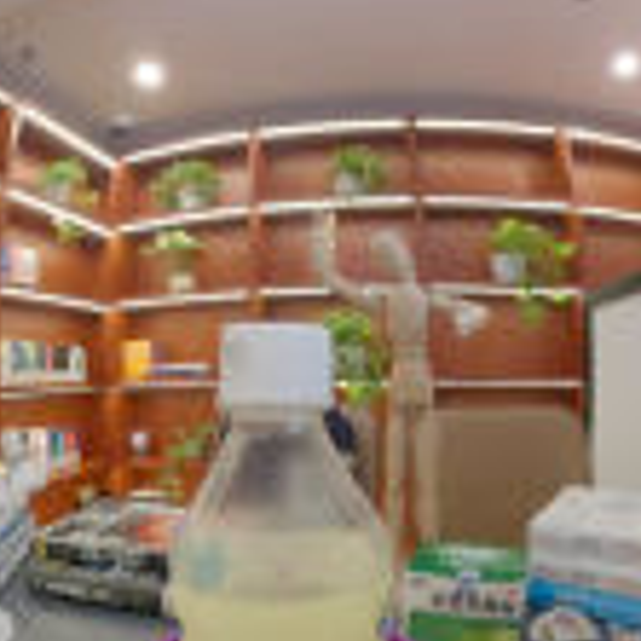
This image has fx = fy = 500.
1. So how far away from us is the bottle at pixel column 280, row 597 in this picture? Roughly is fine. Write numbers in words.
Nine centimetres.
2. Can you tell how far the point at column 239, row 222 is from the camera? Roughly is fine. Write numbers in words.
Two hundred sixty-eight centimetres.
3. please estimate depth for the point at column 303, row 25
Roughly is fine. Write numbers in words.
One hundred eighty-eight centimetres.
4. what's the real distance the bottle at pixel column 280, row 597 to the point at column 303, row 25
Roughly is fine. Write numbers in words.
Two hundred twenty-four centimetres.
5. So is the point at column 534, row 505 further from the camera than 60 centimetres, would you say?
Yep.
